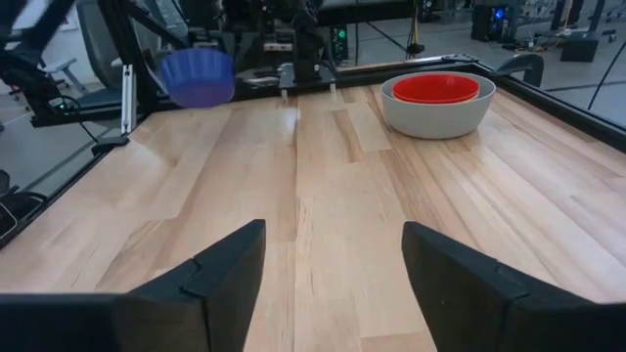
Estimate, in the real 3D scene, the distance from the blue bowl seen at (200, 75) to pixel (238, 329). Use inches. Looks like 16.8 inches.
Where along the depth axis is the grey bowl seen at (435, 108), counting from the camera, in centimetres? Approximately 41.6 centimetres.
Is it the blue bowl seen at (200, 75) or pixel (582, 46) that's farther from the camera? Pixel (582, 46) is the farther one.
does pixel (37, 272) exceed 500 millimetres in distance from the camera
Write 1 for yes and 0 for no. 0
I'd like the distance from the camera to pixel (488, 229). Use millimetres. 297 millimetres.
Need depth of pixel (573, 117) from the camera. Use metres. Looks like 0.443 metres.
